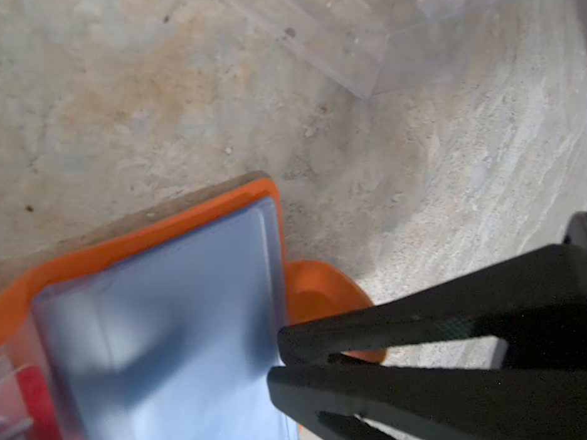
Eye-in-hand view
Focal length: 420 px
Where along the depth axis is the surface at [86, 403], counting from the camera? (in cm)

~9.0 centimetres

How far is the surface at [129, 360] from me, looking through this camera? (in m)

~0.097 metres

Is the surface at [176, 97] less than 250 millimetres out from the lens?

yes

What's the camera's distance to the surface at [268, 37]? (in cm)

~12.0 centimetres

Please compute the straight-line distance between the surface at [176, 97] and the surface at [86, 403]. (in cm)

~7.2 centimetres

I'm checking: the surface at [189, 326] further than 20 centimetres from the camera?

no

